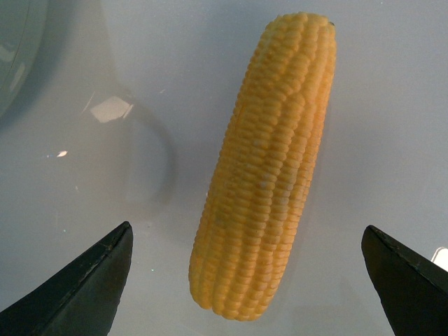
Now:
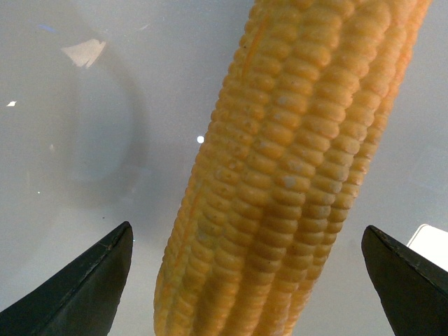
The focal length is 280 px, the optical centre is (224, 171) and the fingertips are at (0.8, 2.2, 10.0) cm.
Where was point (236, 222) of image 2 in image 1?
[237, 210]
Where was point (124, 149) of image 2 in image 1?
[162, 178]
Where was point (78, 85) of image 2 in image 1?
[130, 134]
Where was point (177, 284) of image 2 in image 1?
[204, 255]
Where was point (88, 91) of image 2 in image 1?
[136, 138]
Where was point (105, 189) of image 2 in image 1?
[150, 206]
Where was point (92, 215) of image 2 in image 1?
[140, 225]
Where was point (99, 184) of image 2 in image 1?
[145, 203]
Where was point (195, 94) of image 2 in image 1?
[208, 139]
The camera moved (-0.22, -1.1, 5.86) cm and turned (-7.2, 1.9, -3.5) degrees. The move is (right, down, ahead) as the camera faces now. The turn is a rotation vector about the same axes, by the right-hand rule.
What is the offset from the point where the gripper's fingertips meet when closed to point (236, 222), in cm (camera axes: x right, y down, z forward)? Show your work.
Match in image 1: (237, 210)
Lens distortion: small
Without the rotation = (237, 210) rotated by (7.2, -1.9, 3.5) degrees = (226, 175)
Parallax in y = 175 − 222 = -47 px
Pixels from centre = 175 − 171 = 4 px
Depth = (focal length × move down − pixels from centre × move ahead) ÷ parallax = (280 × (-1.1) − 4 × 5.86) ÷ (-47) = (-308 − 23.44) ÷ (-47) = -331.44 ÷ (-47) = 7.1 cm
Right of the camera = (x − centre x) × depth ÷ focal length = (236 − 224) × 7.1 ÷ 280 = 0.3 cm
Down from the camera = (y − centre y) × depth ÷ focal length = (222 − 171) × 7.1 ÷ 280 = 1.3 cm
From the fingertips = (right, down, depth) − fingertips = (0.3, 1.3, 7.1) − (0.8, 2.2, 10.0) = (-0.5, -0.9, -2.9) cm
Between the fingers? no
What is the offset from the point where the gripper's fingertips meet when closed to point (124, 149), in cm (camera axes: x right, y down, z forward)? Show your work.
Match in image 1: (162, 178)
Lens distortion: small
Without the rotation = (162, 178) rotated by (7.2, -1.9, 3.5) degrees = (153, 138)
Parallax in x = 153 − 124 = 29 px
Pixels from centre = 153 − 224 = -71 px
Depth = (focal length × move right − pixels from centre × move ahead) ÷ parallax = (280 × (-0.22) − (-71) × 5.86) ÷ 29 = (-61.6 − (-416.06)) ÷ 29 = 354.46 ÷ 29 = 12.2 cm
Right of the camera = (x − centre x) × depth ÷ focal length = (124 − 224) × 12.2 ÷ 280 = -4.4 cm
Down from the camera = (y − centre y) × depth ÷ focal length = (149 − 171) × 12.2 ÷ 280 = -1.0 cm
From the fingertips = (right, down, depth) − fingertips = (-4.4, -1.0, 12.2) − (0.8, 2.2, 10.0) = (-5.2, -3.2, 2.2) cm
Between the fingers? no
